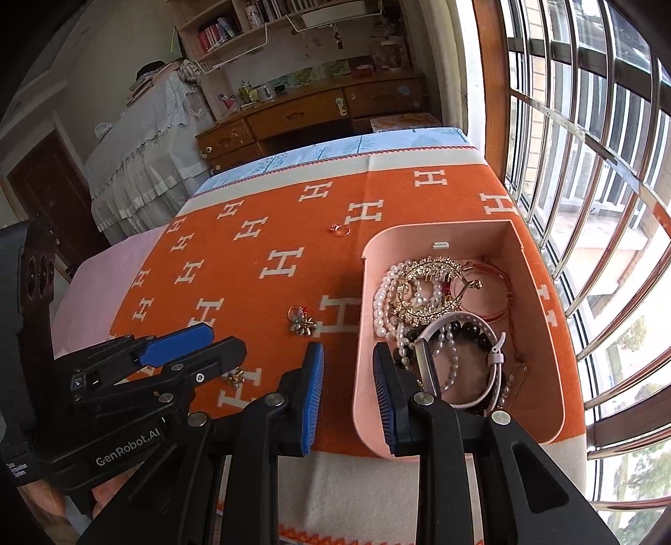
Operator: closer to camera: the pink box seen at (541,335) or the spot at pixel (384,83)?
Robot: pink box seen at (541,335)
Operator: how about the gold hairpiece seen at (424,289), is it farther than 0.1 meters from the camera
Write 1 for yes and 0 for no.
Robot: 1
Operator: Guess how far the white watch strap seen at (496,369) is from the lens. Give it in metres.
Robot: 0.136
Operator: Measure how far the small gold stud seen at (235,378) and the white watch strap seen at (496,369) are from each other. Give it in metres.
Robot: 0.215
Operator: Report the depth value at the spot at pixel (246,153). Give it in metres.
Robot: 1.142
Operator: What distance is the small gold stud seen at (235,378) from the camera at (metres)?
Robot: 0.214
